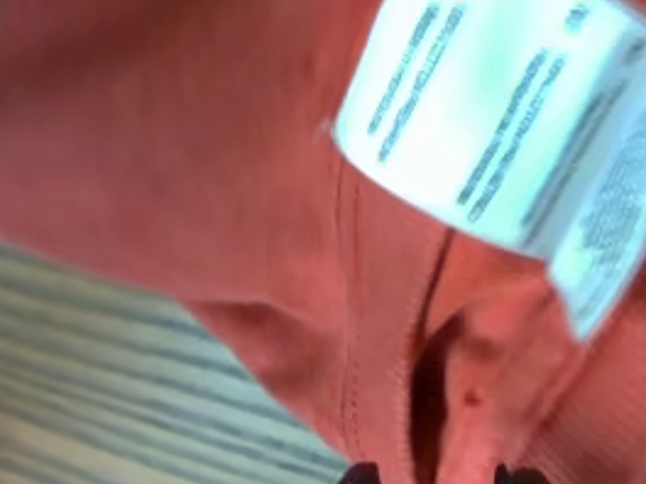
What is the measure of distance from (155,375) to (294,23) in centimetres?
10.4

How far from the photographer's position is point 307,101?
0.485ft

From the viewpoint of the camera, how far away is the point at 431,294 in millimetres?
134

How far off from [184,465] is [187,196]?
90mm

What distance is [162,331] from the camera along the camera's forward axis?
202 mm

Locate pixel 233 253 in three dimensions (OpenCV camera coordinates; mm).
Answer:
(-16, 2, 159)

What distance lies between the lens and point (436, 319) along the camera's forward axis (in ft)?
0.44

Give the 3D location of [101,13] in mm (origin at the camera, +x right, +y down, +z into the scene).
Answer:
(-40, -43, 154)

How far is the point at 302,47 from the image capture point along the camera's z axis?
0.479 ft

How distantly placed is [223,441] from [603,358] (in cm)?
11.1

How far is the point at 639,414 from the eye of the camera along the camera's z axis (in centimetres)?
12.4

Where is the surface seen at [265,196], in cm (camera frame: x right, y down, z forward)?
(-1.0, -0.9, 15.4)

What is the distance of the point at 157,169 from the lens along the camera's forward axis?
16.0 centimetres

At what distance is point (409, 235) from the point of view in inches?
5.25

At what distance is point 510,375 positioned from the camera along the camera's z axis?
0.13 metres
